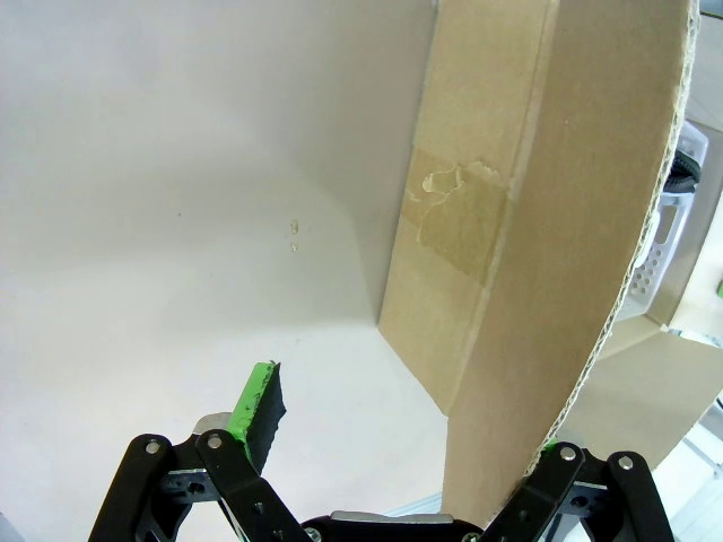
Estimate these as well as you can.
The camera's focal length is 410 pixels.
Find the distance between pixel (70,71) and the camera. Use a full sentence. The estimated depth of pixel (70,71) from the camera is 0.156 m.
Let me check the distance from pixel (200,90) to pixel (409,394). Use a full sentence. Measured point to point, pixel (200,90) and pixel (409,394) are 0.328 m apart.
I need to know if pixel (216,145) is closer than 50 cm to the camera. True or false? True
